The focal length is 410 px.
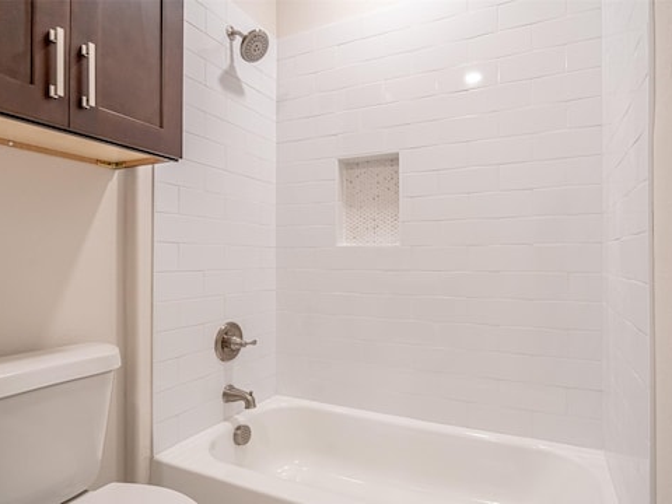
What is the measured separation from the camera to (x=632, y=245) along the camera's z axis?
0.99 meters

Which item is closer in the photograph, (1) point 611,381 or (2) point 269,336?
(1) point 611,381

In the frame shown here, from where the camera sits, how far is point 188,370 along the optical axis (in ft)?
5.32

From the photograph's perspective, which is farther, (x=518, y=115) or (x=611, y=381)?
(x=518, y=115)

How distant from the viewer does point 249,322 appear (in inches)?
76.5

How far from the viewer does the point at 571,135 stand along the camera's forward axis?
5.02ft

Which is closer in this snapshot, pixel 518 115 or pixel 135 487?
pixel 135 487

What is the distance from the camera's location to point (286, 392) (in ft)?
6.88

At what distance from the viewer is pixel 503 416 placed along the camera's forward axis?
1.65 metres

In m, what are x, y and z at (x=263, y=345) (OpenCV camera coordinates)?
(-0.35, 0.46, 2.03)

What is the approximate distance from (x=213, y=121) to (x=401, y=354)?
132cm

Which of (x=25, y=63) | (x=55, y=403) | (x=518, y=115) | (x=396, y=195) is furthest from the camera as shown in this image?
(x=396, y=195)

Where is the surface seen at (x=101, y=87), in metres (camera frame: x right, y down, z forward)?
(-0.57, -0.40, 1.02)

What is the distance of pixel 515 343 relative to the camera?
1628 mm

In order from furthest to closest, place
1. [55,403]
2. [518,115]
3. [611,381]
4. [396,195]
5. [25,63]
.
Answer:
[396,195]
[518,115]
[611,381]
[55,403]
[25,63]

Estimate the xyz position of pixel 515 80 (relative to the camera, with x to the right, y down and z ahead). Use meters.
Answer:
(0.74, -0.70, 1.63)

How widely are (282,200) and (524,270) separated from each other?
1212 millimetres

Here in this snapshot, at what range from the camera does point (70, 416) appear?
3.58 ft

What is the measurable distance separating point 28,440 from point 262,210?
1287mm

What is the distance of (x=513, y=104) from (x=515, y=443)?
1.37 meters

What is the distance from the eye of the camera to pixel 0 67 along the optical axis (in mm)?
836

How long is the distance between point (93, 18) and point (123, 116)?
0.22m

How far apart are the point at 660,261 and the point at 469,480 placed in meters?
1.28
